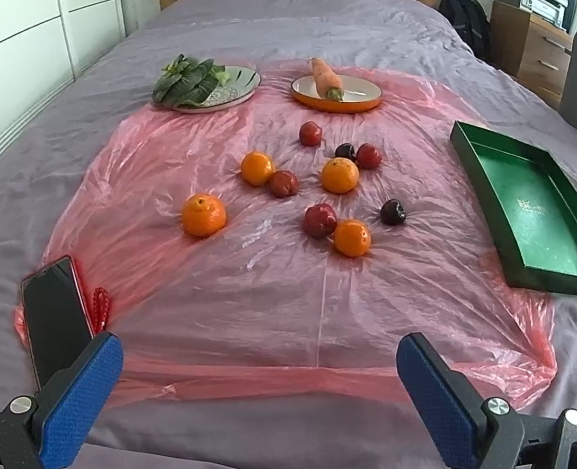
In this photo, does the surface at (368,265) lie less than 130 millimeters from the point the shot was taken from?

no

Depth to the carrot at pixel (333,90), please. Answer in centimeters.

around 51.8 centimeters

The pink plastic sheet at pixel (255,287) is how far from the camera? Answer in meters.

around 0.275 meters

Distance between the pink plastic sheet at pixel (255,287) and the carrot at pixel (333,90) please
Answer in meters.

around 0.395 meters

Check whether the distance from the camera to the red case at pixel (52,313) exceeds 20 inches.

no

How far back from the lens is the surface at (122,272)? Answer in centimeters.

around 28.3 centimeters

